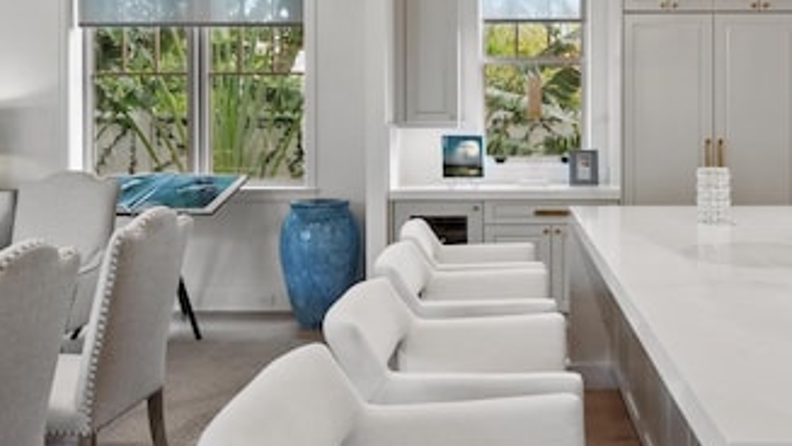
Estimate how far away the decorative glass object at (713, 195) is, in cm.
309.8
